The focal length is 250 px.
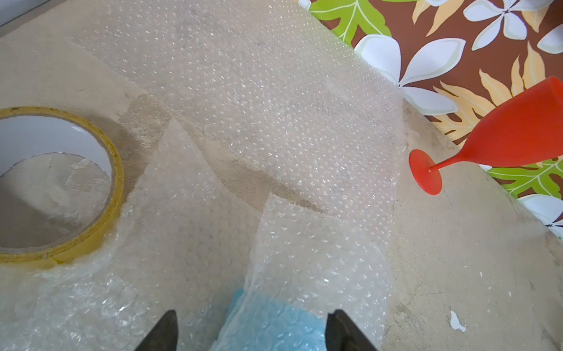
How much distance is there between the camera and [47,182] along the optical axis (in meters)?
0.165

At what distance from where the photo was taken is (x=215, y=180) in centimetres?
23.8

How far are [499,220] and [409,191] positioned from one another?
0.805 feet

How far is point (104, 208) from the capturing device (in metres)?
0.140

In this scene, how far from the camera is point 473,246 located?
0.431 meters

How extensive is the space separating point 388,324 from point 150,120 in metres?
0.320

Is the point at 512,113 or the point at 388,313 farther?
the point at 512,113

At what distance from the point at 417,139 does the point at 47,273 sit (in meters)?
0.515

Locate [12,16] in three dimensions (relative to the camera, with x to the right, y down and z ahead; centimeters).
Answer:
(-27.6, -15.3, 23.2)

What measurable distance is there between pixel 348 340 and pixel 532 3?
527 mm

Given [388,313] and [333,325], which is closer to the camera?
[333,325]

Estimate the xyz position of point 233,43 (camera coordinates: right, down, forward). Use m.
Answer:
(-0.063, -0.157, 0.319)

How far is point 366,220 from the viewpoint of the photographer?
32.5cm

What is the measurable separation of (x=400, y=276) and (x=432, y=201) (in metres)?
0.154

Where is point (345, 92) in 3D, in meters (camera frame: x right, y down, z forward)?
(0.097, -0.120, 0.407)

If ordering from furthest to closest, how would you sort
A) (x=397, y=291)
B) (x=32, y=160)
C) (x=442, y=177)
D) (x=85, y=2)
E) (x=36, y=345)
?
(x=442, y=177), (x=397, y=291), (x=85, y=2), (x=32, y=160), (x=36, y=345)

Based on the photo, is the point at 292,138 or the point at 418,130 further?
the point at 418,130

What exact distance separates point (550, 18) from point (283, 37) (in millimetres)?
374

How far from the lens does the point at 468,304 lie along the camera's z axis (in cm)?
37.0

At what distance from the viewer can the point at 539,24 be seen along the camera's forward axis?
1.343 ft

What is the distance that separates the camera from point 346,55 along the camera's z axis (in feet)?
1.470

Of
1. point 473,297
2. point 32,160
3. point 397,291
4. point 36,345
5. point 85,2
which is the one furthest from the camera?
point 473,297

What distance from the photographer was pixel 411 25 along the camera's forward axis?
1.485 ft
